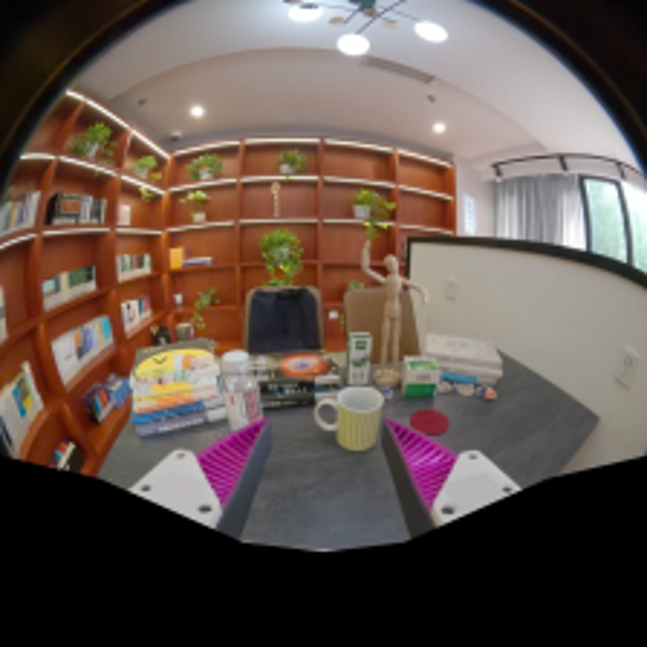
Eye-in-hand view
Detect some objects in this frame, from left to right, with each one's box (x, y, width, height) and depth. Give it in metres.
1. wooden bookshelf: [0, 90, 456, 384], 2.268 m
2. green potted plant: [179, 191, 32, 31], 2.073 m
3. green potted plant: [188, 153, 34, 26], 1.928 m
4. green potted plant: [191, 286, 29, 43], 2.452 m
5. clear plastic bottle: [222, 349, 41, 81], 0.336 m
6. black office chair: [243, 286, 83, 66], 1.195 m
7. green potted plant: [260, 228, 43, 58], 2.280 m
8. green potted plant: [277, 150, 29, 29], 2.082 m
9. yellow striped mug: [315, 387, 69, 64], 0.449 m
10. green white box: [347, 332, 26, 55], 0.603 m
11. green potted plant: [352, 188, 44, 52], 2.239 m
12. wooden mannequin figure: [361, 240, 66, 147], 0.617 m
13. green white box: [401, 355, 41, 41], 0.553 m
14. red round coaster: [410, 410, 41, 26], 0.465 m

